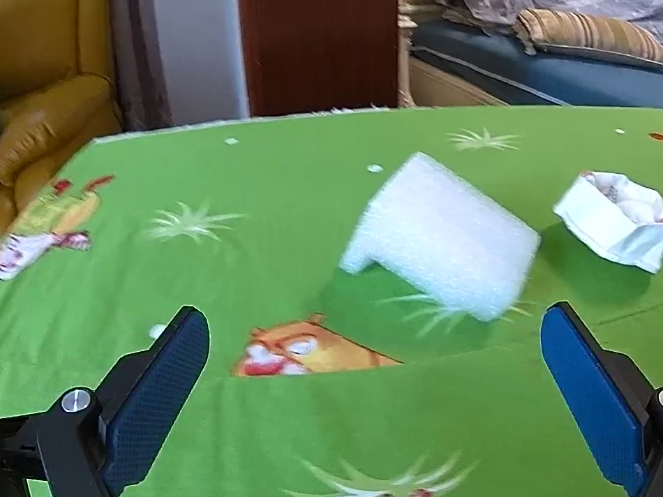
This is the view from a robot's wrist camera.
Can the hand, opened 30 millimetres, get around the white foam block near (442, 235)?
Nope
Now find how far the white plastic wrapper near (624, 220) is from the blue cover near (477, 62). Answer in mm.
1398
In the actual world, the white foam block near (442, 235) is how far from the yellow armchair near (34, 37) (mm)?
1485
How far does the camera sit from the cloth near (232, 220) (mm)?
286
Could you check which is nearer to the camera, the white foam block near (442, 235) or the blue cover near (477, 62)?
white foam block
